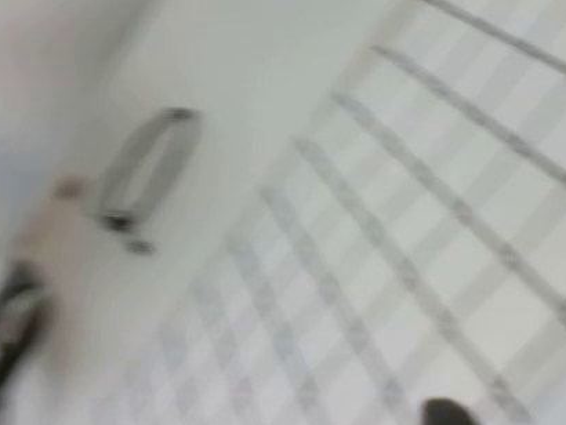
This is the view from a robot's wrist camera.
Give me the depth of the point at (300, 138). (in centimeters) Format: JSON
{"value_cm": 59.6}
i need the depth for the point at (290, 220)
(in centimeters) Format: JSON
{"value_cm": 56.0}
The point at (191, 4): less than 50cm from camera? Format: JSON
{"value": false}
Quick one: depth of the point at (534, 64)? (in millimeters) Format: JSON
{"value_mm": 429}
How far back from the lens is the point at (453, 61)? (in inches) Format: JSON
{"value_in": 19.4}
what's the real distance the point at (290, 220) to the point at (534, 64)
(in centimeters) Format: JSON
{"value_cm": 19.8}
